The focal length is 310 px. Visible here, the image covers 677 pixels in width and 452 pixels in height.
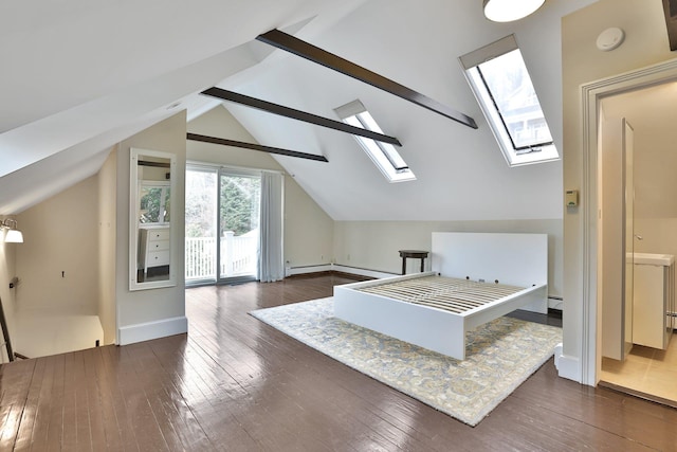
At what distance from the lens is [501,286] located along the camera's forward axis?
4.41 m

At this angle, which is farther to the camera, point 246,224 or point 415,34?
point 246,224

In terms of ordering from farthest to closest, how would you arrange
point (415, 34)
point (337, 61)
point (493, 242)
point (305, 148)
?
point (305, 148) → point (493, 242) → point (415, 34) → point (337, 61)

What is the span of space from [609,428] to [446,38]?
3.25 meters

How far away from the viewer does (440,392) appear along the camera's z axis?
2.21 metres

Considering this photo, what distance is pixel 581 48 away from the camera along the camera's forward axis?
2.29 meters

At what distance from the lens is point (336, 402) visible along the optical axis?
211cm

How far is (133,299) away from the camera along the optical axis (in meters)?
3.20

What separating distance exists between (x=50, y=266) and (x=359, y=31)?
5.54 m

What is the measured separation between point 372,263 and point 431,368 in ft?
14.2

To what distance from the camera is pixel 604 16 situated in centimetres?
217

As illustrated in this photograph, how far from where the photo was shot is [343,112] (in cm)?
473

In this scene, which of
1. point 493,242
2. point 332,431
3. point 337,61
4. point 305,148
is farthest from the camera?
point 305,148

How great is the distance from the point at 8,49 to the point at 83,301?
5.74 meters

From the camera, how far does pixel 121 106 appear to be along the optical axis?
6.32ft

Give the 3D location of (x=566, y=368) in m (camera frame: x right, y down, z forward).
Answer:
(1.75, 1.09, 2.40)

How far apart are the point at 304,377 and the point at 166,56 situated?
227 cm

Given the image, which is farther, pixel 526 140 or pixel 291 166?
pixel 291 166

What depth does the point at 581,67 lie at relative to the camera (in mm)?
2301

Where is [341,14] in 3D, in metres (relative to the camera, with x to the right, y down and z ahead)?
(0.02, -1.94, 2.88)

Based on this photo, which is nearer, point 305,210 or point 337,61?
point 337,61

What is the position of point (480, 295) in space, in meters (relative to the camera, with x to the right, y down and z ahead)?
(1.69, 0.83, 3.73)

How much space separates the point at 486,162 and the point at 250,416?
12.6 ft
